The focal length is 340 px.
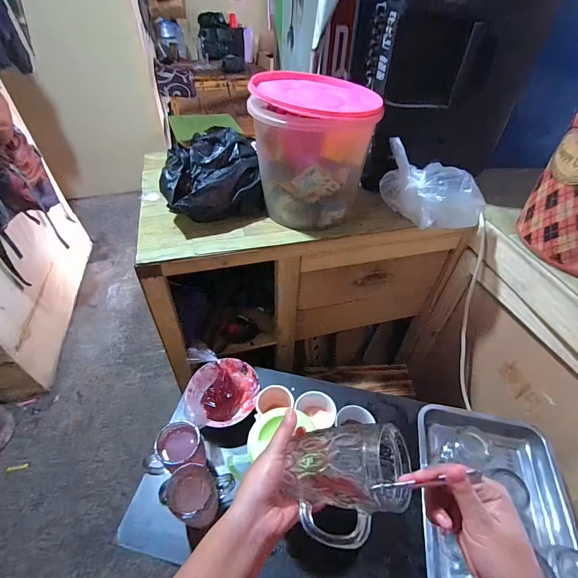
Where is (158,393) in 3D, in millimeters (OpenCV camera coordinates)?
(-643, 518, 1660)

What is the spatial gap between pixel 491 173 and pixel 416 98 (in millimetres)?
425

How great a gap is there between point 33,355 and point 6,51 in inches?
58.90

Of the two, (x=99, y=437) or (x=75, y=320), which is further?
(x=75, y=320)

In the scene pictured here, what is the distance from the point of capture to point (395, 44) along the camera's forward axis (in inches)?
26.62

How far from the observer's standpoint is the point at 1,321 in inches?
55.94

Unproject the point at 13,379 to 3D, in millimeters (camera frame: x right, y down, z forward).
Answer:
(-1231, 404, 1502)

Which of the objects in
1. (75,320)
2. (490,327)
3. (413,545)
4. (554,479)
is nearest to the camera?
(413,545)

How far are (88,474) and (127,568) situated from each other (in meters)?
0.389

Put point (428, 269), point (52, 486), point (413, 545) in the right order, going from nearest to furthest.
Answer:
point (413, 545) < point (428, 269) < point (52, 486)

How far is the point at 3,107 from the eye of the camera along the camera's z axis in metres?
1.341

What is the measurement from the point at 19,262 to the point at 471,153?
1.775 m

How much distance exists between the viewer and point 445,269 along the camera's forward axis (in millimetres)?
933

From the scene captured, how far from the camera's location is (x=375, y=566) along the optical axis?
0.569 m

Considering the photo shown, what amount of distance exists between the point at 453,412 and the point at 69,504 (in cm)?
148.1

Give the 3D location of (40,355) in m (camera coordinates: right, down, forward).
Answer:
(-1.241, 0.332, 1.678)

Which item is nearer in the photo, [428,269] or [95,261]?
[428,269]

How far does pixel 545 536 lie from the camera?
1.976ft

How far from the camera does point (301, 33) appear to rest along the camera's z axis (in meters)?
1.285

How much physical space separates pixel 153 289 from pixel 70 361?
4.598ft

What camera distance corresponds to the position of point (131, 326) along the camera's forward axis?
1.955m

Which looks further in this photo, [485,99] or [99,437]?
[99,437]

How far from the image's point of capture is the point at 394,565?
0.564 meters
